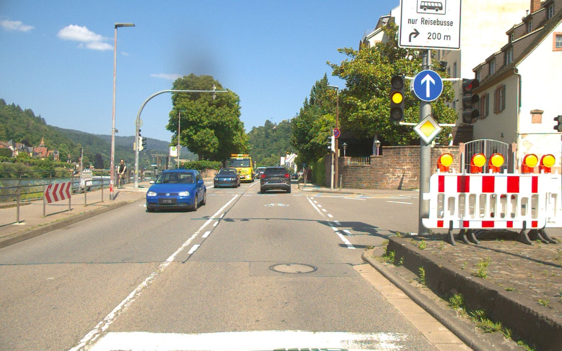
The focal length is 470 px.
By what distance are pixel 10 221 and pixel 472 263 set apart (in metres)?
10.7

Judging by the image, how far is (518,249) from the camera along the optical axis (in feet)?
21.6

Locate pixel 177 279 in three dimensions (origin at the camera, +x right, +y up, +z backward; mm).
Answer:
(-1469, -1383, -6416)

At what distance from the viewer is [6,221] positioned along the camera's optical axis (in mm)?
11480

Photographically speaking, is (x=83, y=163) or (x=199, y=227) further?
(x=83, y=163)

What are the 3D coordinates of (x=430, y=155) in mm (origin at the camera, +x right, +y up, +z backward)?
(7735, 858, -25212)

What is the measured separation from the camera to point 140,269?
7.17 m

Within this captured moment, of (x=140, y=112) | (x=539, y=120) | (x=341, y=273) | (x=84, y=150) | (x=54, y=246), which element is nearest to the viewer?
(x=341, y=273)

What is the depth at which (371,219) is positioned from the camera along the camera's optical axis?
1384 centimetres

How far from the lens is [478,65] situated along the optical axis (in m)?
38.6

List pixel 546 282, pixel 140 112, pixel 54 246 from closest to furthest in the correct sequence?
pixel 546 282
pixel 54 246
pixel 140 112

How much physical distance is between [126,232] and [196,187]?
5.89 metres

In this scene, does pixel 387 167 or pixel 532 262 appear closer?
pixel 532 262

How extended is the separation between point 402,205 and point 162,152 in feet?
103

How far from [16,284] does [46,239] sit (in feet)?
14.2

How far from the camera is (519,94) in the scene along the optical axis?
27375 millimetres

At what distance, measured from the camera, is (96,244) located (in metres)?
9.37

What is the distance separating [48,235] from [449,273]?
8.89 meters

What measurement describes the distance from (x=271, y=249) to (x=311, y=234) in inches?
85.3

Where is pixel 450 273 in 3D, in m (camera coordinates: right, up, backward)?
(1.95, -1.14, -5.60)

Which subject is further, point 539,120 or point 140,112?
point 140,112

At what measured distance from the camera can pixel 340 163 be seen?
3168 cm

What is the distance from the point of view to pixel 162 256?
8.14 meters
